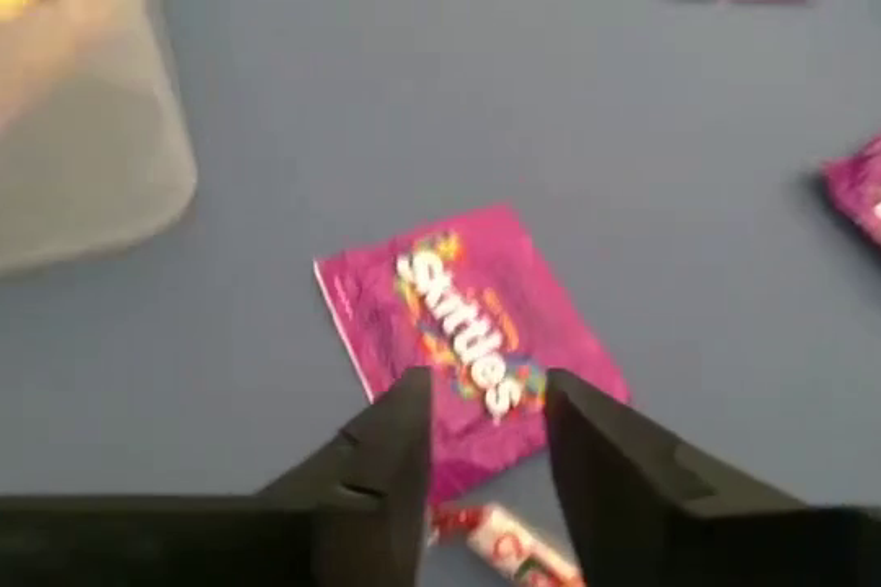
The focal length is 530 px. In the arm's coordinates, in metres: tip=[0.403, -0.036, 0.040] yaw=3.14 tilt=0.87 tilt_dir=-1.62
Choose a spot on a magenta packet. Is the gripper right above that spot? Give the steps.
Magenta packet: pixel (465, 333)
Spot straight below the gripper: (472, 442)
Error right in the picture: about -0.001 m
Error up in the picture: about 0.034 m
Picture right, in the arm's axes = (cos(yaw), sin(yaw)) = (cos(3.14), sin(3.14)) = (-1.000, 0.002)
Picture up, in the arm's axes = (-sin(yaw), cos(yaw)) = (-0.002, -1.000)
Move = error right * picture right + error up * picture up = -0.001 * (-1.000, 0.002) + 0.034 * (-0.002, -1.000) = (0.001, -0.034) m
Goal = tip + move = (0.403, -0.036) + (0.001, -0.034) = (0.404, -0.070) m
Length of the move = sqrt(0.001^2 + (-0.034)^2) = 0.034 m
Lined up (within 0.02 m)? 0.034 >= 0.02, so no
